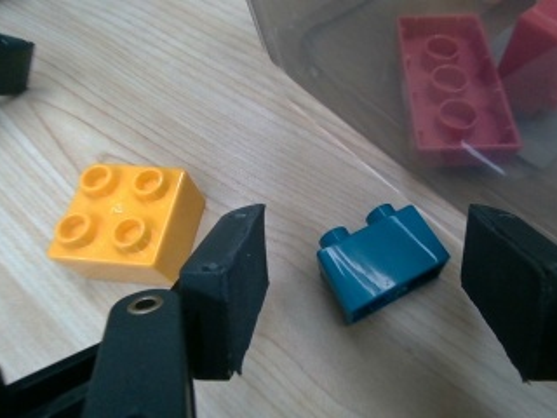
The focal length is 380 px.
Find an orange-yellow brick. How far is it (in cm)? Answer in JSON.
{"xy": [127, 229], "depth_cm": 10.5}
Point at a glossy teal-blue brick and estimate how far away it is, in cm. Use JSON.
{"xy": [378, 262], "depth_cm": 10.1}
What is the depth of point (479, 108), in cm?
12.3
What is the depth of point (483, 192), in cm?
12.5
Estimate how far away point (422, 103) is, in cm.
12.7
